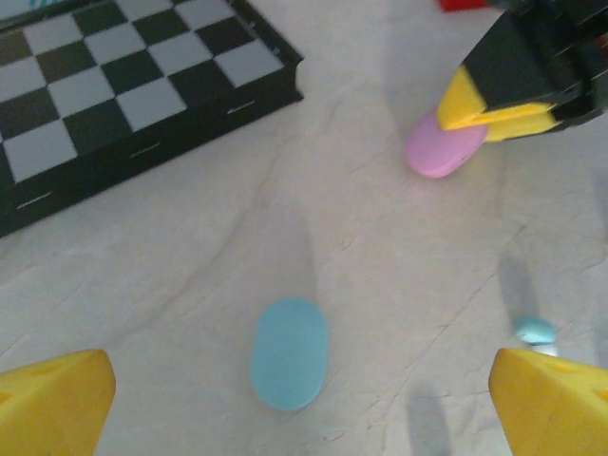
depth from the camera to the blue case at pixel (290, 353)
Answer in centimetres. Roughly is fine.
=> Looks like 20 cm.
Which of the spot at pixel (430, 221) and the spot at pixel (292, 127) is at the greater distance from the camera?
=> The spot at pixel (292, 127) is farther.
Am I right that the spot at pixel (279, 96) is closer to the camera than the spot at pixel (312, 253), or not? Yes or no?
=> no
